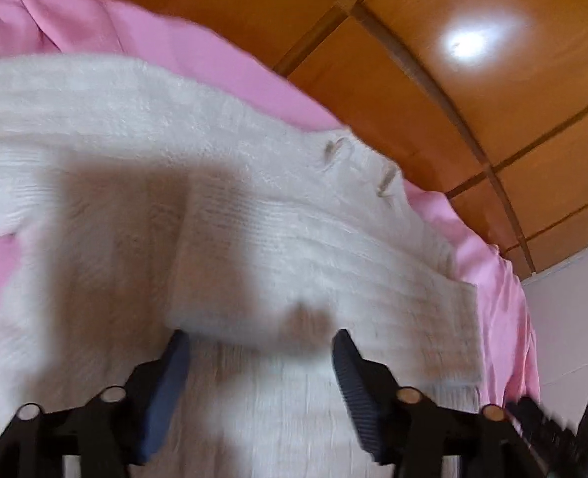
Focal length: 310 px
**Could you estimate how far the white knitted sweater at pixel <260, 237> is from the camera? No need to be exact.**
Somewhere near 16 cm.

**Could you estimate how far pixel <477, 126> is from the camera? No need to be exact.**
Somewhere near 38 cm.

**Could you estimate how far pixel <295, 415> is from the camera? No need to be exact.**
Somewhere near 13 cm.

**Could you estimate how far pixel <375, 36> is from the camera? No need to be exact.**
Somewhere near 26 cm.

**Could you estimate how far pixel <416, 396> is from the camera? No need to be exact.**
Somewhere near 8 cm.

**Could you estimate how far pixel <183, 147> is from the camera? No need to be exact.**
Somewhere near 15 cm.

